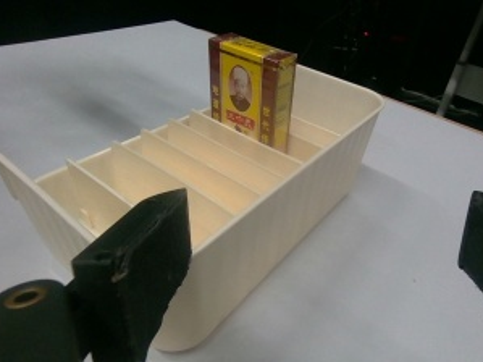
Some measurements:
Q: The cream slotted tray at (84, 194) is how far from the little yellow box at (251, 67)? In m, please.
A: Roughly 0.138 m
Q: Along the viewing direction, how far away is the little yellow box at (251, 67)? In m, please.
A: Roughly 0.243 m
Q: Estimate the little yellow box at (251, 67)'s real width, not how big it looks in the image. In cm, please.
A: Roughly 6.4 cm
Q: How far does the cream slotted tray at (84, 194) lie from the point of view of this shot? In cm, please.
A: Roughly 22.3 cm
